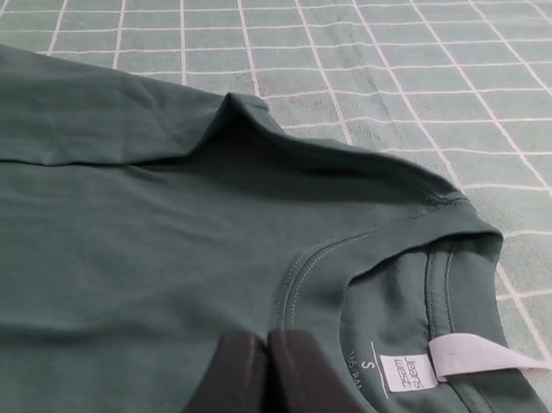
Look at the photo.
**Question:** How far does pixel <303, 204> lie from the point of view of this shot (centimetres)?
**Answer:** Estimated at 40.9 centimetres.

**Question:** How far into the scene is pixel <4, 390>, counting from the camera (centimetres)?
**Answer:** Depth: 30.0 centimetres.

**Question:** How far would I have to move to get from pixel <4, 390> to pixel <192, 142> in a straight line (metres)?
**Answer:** About 0.188 metres apart.

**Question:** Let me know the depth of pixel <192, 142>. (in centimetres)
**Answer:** The camera is 44.4 centimetres from pixel <192, 142>.

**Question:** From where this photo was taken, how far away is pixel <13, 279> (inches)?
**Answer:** Depth: 13.8 inches.

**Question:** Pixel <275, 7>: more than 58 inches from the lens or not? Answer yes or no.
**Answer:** no

